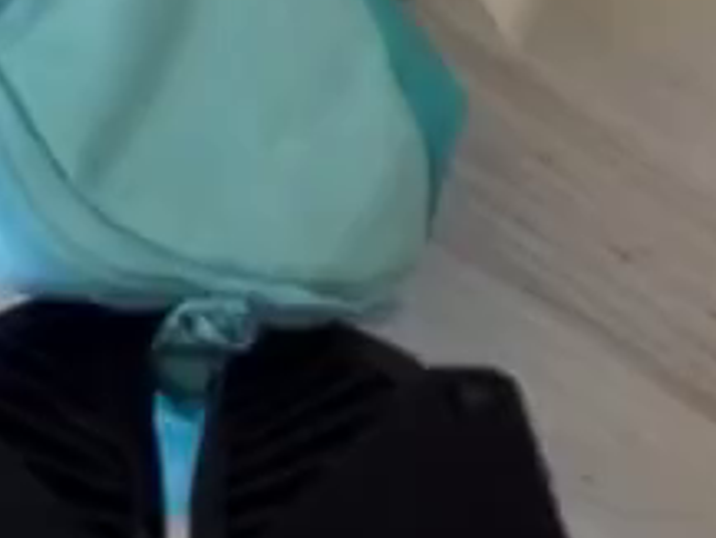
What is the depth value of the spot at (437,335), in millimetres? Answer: About 300 mm.
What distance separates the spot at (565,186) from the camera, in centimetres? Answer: About 28.3 cm.
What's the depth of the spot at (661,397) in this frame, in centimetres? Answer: About 29.7 cm.
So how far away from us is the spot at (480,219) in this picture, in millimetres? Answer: About 288 mm.
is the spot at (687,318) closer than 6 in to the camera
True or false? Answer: False.
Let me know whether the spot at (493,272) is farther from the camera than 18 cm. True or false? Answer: True.
